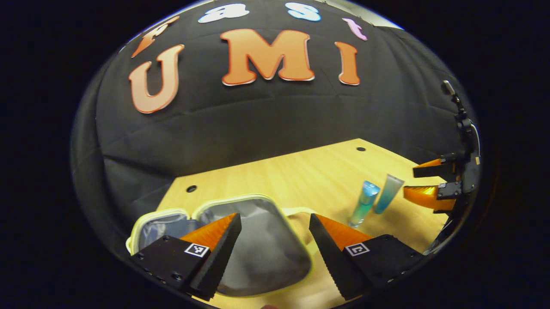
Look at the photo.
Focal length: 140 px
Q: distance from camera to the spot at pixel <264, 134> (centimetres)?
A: It's 62.2 cm away.
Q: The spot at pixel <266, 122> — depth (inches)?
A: The camera is 23.3 in from the spot at pixel <266, 122>.
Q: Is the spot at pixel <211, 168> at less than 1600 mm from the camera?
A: yep
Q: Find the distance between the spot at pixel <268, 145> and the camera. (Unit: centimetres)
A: Depth: 65.9 cm.
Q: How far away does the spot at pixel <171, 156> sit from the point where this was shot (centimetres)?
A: About 54.4 cm from the camera.
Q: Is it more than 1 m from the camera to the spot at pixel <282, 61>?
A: nope
